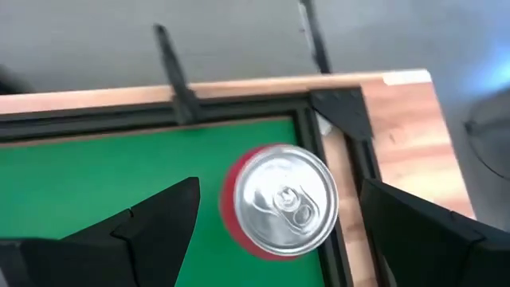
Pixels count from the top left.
> Is the arm lined up on the can, give or take 0.05 m? (Y/N)
Y
> How far to go forward till I'm level with the can?
approx. 0.024 m
